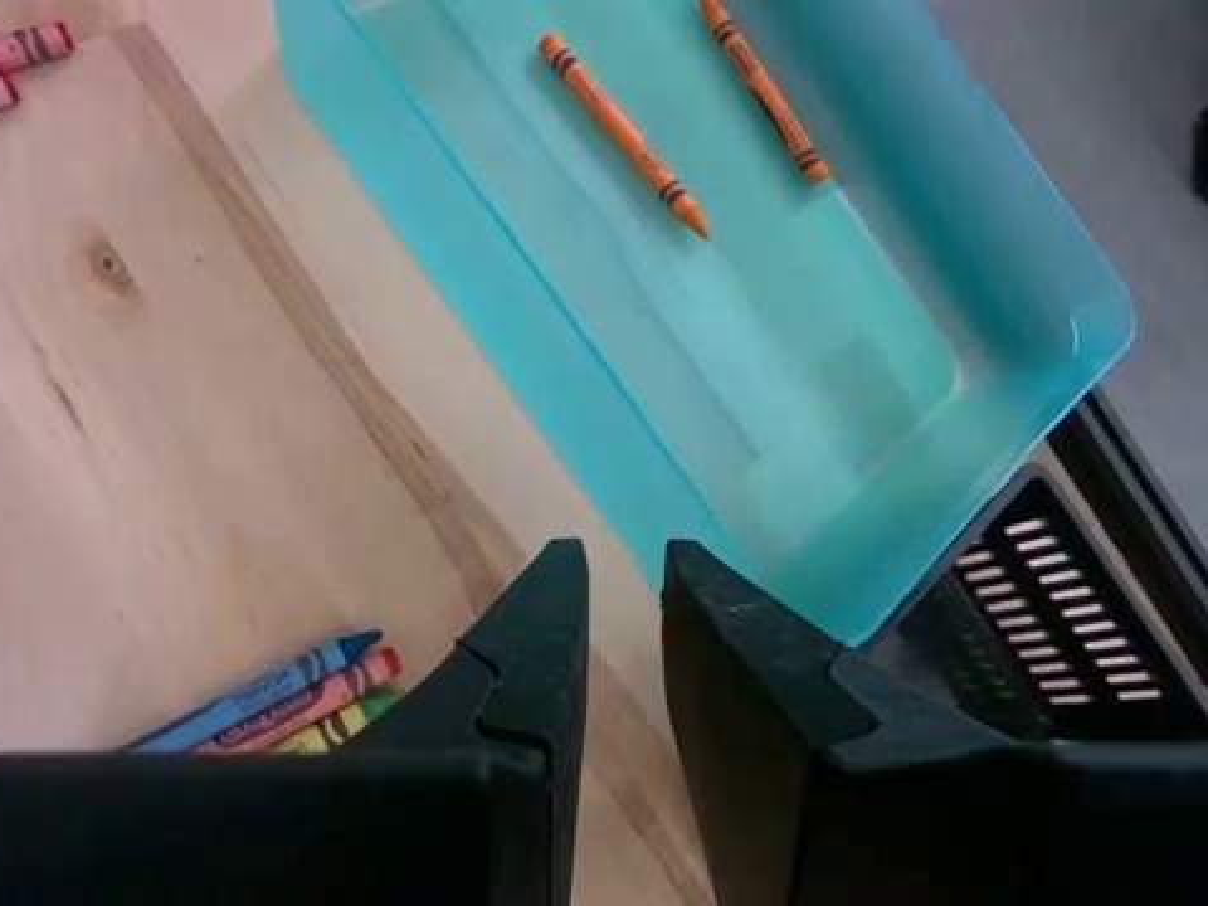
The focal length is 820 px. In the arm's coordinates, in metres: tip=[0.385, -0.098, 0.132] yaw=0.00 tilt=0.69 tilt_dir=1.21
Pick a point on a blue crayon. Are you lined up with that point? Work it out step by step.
Blue crayon: at (346, 650)
Going straight down, the gripper lands at: (461, 637)
Gap right in the image ≈ -0.032 m
Gap up in the image ≈ -0.005 m
Image right, in the arm's axes = (cos(yaw), sin(yaw)) = (cos(0.00), sin(0.00)) = (1.000, 0.000)
Image up, in the arm's axes = (-sin(yaw), cos(yaw)) = (0.000, 1.000)
Move = gap right × image right + gap up × image up = -0.032 × (1.000, 0.000) + (-0.005) × (0.000, 1.000) = (-0.032, -0.005) m
Goal = tip + move = (0.385, -0.098) + (-0.032, -0.005) = (0.353, -0.103) m
Length of the move = √((-0.032)² + (-0.005)²) = 0.032 m
Lined up (within 0.02 m)? 0.032 ≥ 0.02, so no
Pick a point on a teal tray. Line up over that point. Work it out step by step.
Teal tray: at (794, 381)
Going straight down, the gripper lands at: (461, 637)
Gap right in the image ≈ 0.121 m
Gap up in the image ≈ 0.094 m
Image right, in the arm's axes = (cos(yaw), sin(yaw)) = (cos(0.00), sin(0.00)) = (1.000, 0.000)
Image up, in the arm's axes = (-sin(yaw), cos(yaw)) = (0.000, 1.000)
Move = gap right × image right + gap up × image up = 0.121 × (1.000, 0.000) + 0.094 × (0.000, 1.000) = (0.121, 0.094) m
Goal = tip + move = (0.385, -0.098) + (0.121, 0.094) = (0.506, -0.004) m
Length of the move = √(0.121² + 0.094²) = 0.153 m
Already lined up (within 0.02 m)? 0.153 ≥ 0.02, so no
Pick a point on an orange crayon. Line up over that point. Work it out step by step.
Orange crayon: at (562, 61)
Going straight down, the gripper lands at: (461, 637)
Gap right in the image ≈ 0.027 m
Gap up in the image ≈ 0.199 m
Image right, in the arm's axes = (cos(yaw), sin(yaw)) = (cos(0.00), sin(0.00)) = (1.000, 0.000)
Image up, in the arm's axes = (-sin(yaw), cos(yaw)) = (0.000, 1.000)
Move = gap right × image right + gap up × image up = 0.027 × (1.000, 0.000) + 0.199 × (0.000, 1.000) = (0.027, 0.199) m
Goal = tip + move = (0.385, -0.098) + (0.027, 0.199) = (0.412, 0.101) m
Length of the move = √(0.027² + 0.199²) = 0.201 m
Already lined up (within 0.02 m)? 0.201 ≥ 0.02, so no
